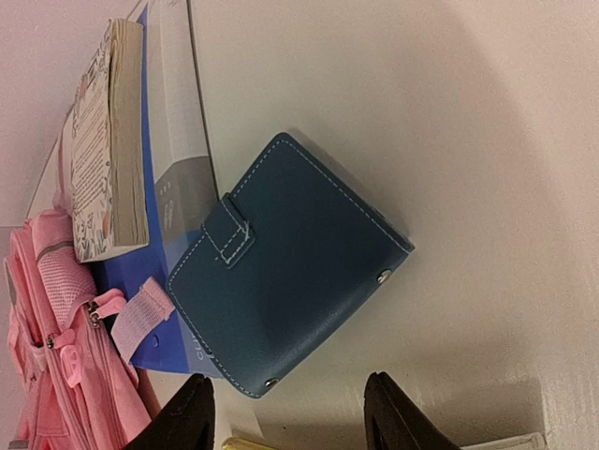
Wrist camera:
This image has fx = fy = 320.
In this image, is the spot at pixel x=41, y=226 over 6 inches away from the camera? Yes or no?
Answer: yes
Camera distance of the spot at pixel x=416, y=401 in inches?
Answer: I'd estimate 4.7 inches.
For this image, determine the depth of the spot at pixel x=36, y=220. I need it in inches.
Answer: It's 11.2 inches away.
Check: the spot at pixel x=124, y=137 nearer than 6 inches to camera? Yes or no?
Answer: no
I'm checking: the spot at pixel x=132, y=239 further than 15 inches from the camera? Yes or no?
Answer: no
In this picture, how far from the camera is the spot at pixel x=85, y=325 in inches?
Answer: The camera is 9.1 inches from the spot at pixel x=85, y=325.
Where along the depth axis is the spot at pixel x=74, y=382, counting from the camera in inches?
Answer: Depth: 8.4 inches.
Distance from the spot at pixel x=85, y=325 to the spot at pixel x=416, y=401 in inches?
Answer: ~10.2 inches
